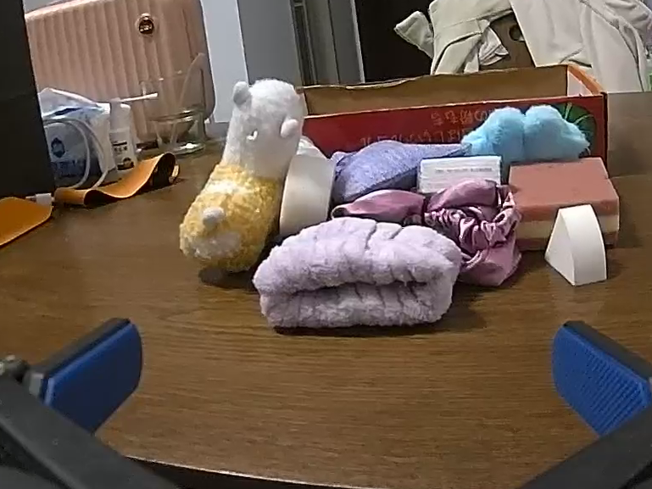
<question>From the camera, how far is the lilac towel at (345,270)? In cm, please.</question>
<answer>31.1 centimetres</answer>
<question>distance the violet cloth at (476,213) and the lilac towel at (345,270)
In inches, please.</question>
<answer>4.0 inches</answer>
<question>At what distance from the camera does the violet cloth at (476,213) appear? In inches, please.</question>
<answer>14.6 inches</answer>
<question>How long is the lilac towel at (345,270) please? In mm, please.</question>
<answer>107 millimetres</answer>
